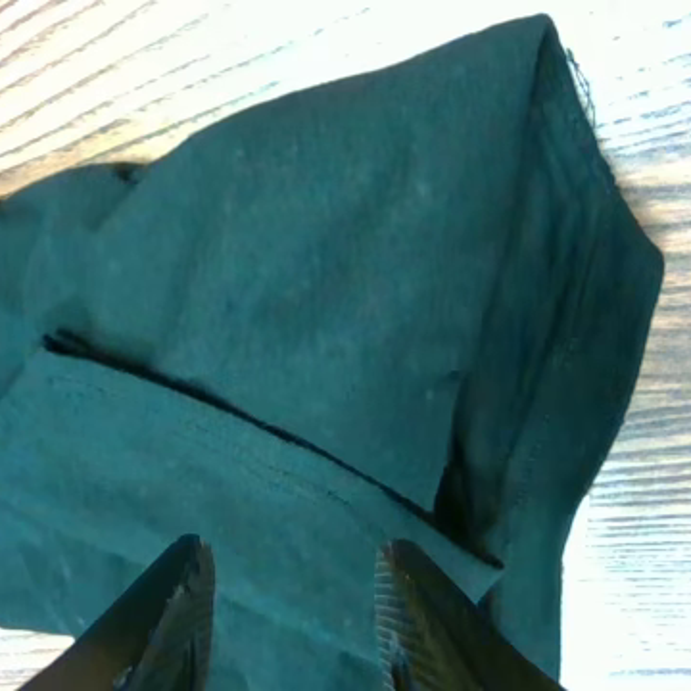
> Still short of the black fabric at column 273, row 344 after the jaws advance 54 millimeters straight ahead?
1) Yes
2) No
1)
> My fingers vs the black fabric: how far apart, left to right in millimeters?
left: 6 millimeters
